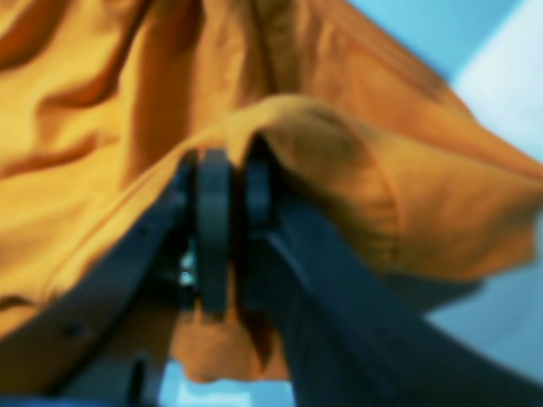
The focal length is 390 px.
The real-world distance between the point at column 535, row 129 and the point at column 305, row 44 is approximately 8.8 cm.
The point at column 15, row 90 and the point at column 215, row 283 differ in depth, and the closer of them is the point at column 215, row 283.
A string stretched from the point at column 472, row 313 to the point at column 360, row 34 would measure 11.1 cm.
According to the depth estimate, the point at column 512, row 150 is 14.2 cm from the camera.
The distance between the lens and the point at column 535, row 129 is 14.8 cm.
